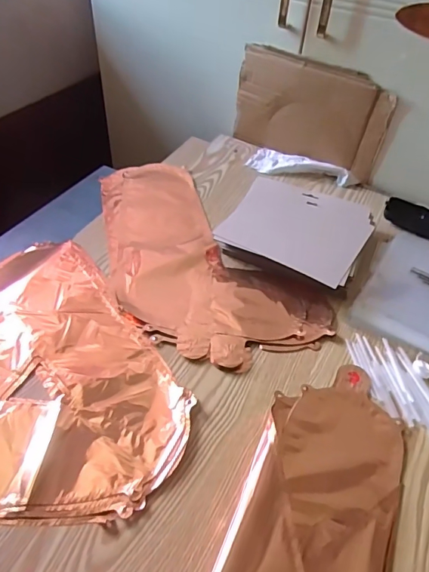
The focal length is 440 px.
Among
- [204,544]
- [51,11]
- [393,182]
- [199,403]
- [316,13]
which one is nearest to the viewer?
[204,544]

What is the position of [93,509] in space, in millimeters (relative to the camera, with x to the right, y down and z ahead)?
(-114, 210, 412)

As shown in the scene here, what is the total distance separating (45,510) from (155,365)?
0.18 m

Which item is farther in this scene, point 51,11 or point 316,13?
point 51,11

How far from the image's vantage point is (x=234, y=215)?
0.67 metres

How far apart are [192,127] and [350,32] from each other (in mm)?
532

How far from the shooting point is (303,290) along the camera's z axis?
24.24 inches

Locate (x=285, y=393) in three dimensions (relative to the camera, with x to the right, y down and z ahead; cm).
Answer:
(8.2, 12.5, 50.8)

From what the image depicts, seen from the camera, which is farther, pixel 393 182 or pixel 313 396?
pixel 393 182

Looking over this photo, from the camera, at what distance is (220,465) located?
45.0 cm

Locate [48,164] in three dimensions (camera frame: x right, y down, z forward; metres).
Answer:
(-0.414, -0.302, 1.095)

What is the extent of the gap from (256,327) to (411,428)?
0.21m

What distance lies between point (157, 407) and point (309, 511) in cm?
18.3

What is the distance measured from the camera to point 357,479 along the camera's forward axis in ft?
1.46

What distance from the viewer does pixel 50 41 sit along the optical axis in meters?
1.05

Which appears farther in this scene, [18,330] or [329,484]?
[18,330]

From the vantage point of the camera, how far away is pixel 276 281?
0.63m

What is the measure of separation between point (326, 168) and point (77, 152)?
2.253 feet

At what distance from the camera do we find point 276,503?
401 millimetres

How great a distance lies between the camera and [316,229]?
2.227 ft

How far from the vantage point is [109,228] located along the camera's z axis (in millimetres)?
695

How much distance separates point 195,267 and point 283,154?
1.141 feet

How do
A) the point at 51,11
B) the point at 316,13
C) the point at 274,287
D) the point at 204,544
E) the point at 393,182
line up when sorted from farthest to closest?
the point at 51,11
the point at 393,182
the point at 316,13
the point at 274,287
the point at 204,544
